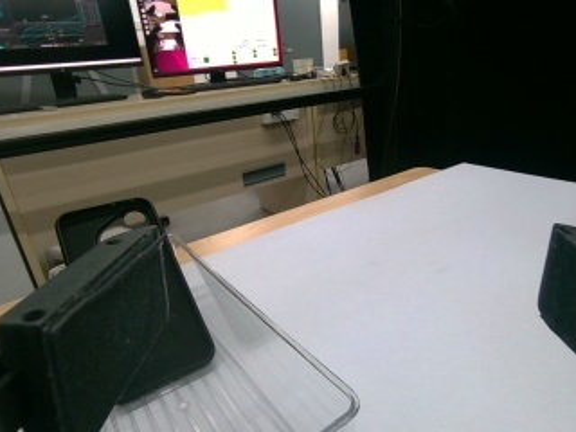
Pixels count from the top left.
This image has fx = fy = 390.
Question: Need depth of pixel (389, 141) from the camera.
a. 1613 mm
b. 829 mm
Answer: a. 1613 mm

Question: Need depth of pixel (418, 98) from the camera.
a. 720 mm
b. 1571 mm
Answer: b. 1571 mm

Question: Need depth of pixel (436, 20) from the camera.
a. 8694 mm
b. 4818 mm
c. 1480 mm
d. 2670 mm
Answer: c. 1480 mm

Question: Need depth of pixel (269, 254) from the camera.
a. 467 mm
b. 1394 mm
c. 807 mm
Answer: a. 467 mm

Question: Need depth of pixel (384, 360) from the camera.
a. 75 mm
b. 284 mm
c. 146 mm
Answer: b. 284 mm

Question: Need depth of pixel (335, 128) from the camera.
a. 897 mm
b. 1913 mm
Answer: b. 1913 mm

